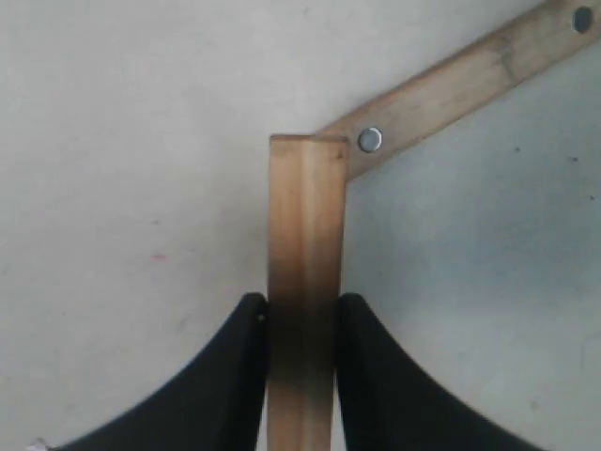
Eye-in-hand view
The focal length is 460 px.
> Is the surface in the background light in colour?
Yes, the background surface is a pale whitish grey.
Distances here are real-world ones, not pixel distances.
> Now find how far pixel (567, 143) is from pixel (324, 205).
111 mm.
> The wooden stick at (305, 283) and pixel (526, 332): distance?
124 mm.
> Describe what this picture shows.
Two dark gripper fingers are on either side of an upright wooden stick, with another brownish strip slanting behind it over a pale, slightly marked surface.
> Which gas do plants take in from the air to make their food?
Plants take in carbon dioxide to make their food.
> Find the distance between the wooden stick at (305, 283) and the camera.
104 mm.
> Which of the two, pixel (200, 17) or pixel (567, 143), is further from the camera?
Pixel (567, 143).
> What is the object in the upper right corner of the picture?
It is a flat, brownish strip that looks like wood, with round metal-looking spots on it.
